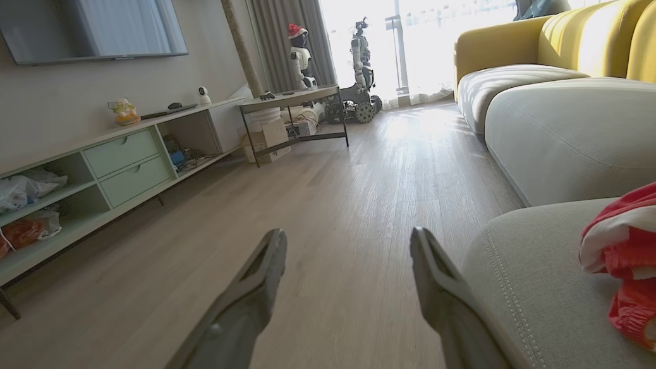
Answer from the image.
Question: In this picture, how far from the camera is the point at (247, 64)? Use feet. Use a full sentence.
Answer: The point at (247, 64) lies at roughly 9.2 feet from the camera.

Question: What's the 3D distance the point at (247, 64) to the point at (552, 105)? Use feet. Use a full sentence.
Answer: The Euclidean distance from the point at (247, 64) to the point at (552, 105) measures 8.2 feet.

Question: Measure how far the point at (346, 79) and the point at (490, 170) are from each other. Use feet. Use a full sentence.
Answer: The estimated distance from the point at (490, 170) to the point at (346, 79) is 8.5 feet.

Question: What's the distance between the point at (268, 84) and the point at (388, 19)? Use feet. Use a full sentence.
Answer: Going straight from the point at (268, 84) to the point at (388, 19) covers 4.9 feet.

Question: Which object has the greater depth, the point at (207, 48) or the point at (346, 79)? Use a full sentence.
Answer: Of the two, the point at (207, 48) and the point at (346, 79), the farther is the point at (346, 79).

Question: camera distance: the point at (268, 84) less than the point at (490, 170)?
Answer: no

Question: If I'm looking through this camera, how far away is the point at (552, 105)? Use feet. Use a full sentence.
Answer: The camera is separated from the point at (552, 105) by 3.0 feet.

